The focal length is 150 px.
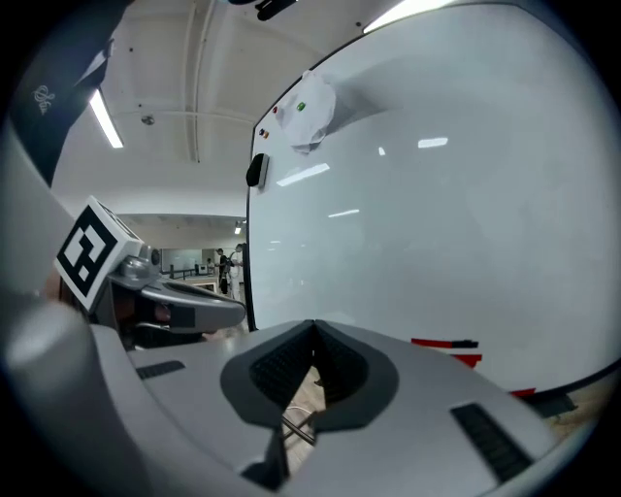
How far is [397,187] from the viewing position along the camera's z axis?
0.196 meters

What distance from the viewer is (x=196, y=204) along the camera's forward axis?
2578mm

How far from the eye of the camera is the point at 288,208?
36.5 cm

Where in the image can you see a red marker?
(445, 344)

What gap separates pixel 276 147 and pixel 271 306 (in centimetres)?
51.5

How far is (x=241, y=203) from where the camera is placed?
3167mm

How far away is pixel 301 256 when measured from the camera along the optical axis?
0.330m

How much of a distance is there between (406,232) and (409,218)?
20 millimetres

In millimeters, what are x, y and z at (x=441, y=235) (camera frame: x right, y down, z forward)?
(169, -16, 157)

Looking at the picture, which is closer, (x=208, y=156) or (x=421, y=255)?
(x=421, y=255)

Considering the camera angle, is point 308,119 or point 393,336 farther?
point 308,119

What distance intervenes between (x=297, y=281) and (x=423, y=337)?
0.881 ft

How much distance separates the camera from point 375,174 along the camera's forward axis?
0.218 m

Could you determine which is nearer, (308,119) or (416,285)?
(416,285)

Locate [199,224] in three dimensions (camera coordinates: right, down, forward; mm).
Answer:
(-3495, -690, 3766)

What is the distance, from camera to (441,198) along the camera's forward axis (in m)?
0.156

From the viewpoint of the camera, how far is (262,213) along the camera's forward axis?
456 mm

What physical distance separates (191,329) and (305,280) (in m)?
0.241
